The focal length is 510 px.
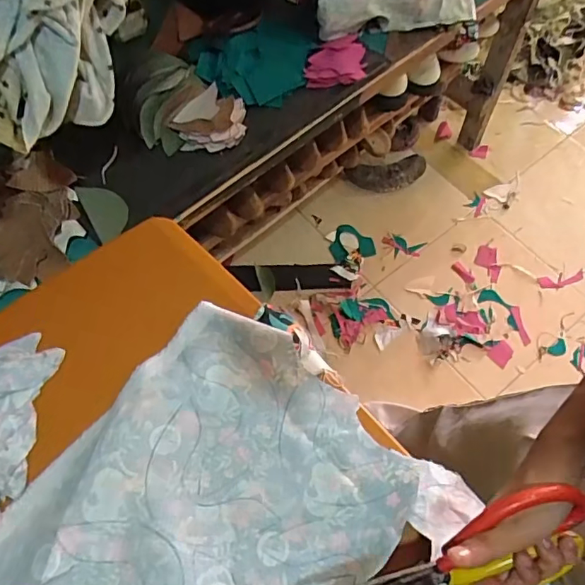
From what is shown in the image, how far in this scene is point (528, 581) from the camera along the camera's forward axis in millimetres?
355

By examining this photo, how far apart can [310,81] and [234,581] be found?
0.681 m

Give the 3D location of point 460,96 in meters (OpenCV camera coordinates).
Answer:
(0.440, -0.511, 1.336)

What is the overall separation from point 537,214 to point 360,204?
1.552 ft

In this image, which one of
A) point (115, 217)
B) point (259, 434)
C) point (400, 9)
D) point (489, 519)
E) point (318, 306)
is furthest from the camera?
point (318, 306)

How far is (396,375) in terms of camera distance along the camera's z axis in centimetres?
120.3

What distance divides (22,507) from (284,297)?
888 mm

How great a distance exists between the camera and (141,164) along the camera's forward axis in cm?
75.8

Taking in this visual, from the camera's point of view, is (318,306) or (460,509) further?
(318,306)

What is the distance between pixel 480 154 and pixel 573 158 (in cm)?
24.9

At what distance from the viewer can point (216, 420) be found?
1.587ft

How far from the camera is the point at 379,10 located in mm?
807

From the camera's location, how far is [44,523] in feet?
1.473

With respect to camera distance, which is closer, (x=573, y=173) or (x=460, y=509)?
(x=460, y=509)

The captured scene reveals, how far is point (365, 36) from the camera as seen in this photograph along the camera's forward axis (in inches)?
33.19

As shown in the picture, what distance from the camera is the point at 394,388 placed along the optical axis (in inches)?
47.12

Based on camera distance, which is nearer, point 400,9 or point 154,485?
point 154,485

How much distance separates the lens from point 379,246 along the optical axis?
135.0 cm

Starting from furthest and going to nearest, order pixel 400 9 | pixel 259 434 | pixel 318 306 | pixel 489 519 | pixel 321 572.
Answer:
pixel 318 306 → pixel 400 9 → pixel 259 434 → pixel 321 572 → pixel 489 519

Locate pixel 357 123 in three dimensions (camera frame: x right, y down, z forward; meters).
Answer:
(0.128, -0.326, 0.990)

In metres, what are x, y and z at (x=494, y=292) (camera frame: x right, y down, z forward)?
(0.512, 0.002, 1.276)

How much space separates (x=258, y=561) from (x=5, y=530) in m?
0.227

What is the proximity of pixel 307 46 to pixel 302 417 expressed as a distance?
1.968 ft
